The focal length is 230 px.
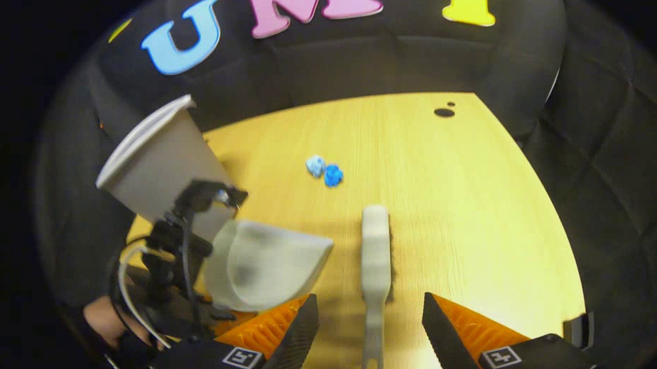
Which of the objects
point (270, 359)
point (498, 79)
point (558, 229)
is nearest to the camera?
point (270, 359)

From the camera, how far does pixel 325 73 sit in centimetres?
61.5

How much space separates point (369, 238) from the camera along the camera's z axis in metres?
0.265

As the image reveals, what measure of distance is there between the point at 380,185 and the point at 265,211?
219 mm

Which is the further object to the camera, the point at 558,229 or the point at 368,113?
the point at 368,113

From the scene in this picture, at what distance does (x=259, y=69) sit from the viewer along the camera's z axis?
0.608 meters

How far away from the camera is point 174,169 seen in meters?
0.309

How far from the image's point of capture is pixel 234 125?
30.48 inches

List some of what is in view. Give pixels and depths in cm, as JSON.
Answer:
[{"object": "small broom", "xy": [375, 262], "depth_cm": 23.9}, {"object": "worktop", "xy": [475, 219], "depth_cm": 29.5}]

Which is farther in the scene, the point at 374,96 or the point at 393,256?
the point at 374,96

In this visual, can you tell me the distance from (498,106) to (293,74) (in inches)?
27.97

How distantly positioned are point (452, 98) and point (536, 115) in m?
0.445

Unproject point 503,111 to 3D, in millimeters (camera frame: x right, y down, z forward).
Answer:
(623, -341, 617)

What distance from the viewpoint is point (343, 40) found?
51.3cm

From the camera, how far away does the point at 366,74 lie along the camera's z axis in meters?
0.604

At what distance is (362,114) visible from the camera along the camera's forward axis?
1.947 ft

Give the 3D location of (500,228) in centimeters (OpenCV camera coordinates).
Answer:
(26.2, 7.0, 27.0)

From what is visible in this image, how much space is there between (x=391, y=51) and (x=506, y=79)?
0.403m
